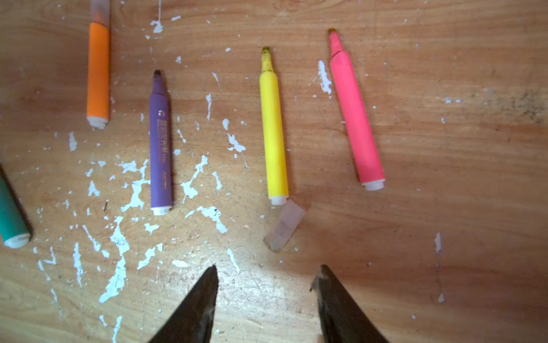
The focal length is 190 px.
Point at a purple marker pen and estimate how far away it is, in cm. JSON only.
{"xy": [160, 154], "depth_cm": 16.3}
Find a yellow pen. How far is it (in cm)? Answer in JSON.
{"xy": [274, 151], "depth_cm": 14.5}
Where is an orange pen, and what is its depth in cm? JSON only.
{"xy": [100, 35], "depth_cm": 19.3}
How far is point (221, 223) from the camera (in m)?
0.159
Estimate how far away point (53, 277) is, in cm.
18.2
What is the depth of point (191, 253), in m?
0.161
